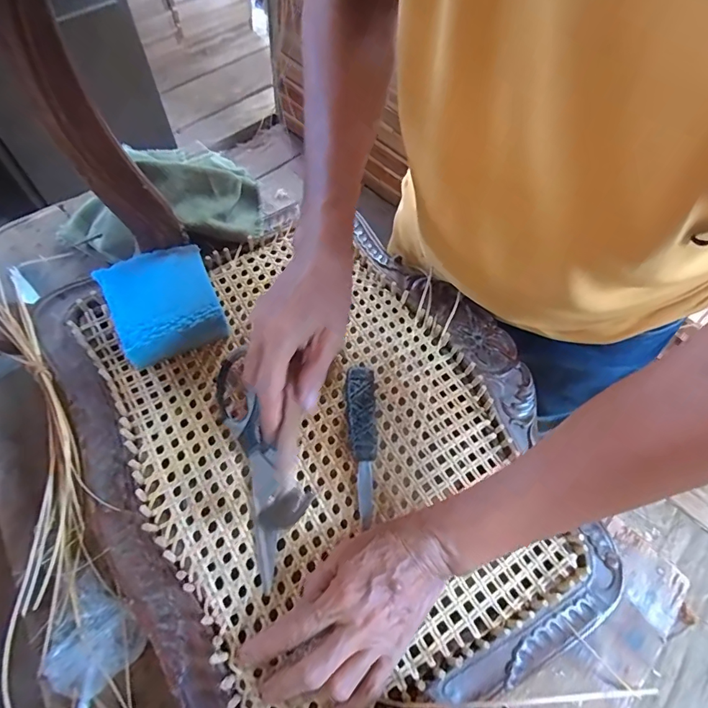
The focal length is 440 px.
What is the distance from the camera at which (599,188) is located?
0.250 metres

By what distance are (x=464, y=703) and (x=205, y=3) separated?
2.484m

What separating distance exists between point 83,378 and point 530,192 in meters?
0.405

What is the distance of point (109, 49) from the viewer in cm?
119.3

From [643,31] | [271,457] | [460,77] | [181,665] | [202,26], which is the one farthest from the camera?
[202,26]

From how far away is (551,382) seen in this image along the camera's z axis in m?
0.556

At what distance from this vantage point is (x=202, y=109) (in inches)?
67.68

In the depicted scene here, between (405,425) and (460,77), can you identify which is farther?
(405,425)

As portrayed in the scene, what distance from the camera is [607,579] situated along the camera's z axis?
0.391 m

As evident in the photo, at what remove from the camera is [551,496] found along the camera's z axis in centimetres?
30.0

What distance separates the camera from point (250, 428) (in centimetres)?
39.8

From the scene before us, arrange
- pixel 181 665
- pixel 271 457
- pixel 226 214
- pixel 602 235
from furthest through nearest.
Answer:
1. pixel 226 214
2. pixel 271 457
3. pixel 181 665
4. pixel 602 235

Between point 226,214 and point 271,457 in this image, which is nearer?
point 271,457

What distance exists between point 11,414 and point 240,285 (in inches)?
9.88

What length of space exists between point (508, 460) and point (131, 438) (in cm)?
34.7

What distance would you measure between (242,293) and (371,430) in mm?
206

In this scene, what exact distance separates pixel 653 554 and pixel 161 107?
1.875 meters

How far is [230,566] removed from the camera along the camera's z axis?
356 mm

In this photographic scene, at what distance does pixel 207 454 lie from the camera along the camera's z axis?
393 millimetres

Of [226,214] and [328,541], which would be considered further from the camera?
[226,214]

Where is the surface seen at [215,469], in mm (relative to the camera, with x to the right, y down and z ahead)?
(-121, 100, 388)

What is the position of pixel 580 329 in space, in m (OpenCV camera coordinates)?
(0.234, -0.026, 0.451)

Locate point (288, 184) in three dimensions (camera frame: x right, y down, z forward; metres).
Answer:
(-0.241, -0.626, 1.596)
